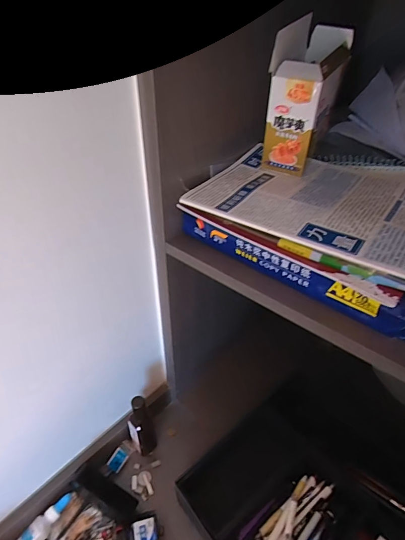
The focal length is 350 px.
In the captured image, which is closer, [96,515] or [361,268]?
[361,268]

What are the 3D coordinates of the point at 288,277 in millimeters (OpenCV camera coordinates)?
(99, 9, 407)

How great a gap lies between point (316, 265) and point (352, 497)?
1.261 feet

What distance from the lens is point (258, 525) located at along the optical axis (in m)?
0.506

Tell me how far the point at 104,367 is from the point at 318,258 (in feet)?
1.432

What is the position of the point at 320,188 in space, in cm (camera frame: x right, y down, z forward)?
(15.4, -10.7, 46.4)

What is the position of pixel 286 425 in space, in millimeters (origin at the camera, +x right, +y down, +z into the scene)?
(146, 270, 614)

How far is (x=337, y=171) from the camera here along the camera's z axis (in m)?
0.508

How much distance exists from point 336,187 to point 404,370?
0.247 meters

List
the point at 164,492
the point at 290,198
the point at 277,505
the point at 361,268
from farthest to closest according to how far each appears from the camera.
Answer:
1. the point at 164,492
2. the point at 277,505
3. the point at 290,198
4. the point at 361,268

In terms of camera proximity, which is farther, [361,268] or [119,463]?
[119,463]

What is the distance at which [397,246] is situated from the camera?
358mm

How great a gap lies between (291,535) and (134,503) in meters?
0.243

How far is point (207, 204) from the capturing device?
44.1 cm

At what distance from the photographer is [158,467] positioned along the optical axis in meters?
0.629

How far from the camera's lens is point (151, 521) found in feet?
1.731

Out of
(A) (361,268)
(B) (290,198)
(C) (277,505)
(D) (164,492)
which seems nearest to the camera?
(A) (361,268)

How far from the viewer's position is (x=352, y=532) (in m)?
0.499

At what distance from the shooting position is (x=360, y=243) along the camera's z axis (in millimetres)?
363

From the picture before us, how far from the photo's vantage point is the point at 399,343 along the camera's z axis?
35.1 cm

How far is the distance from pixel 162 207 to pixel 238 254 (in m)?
0.117

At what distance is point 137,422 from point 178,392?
0.421 ft
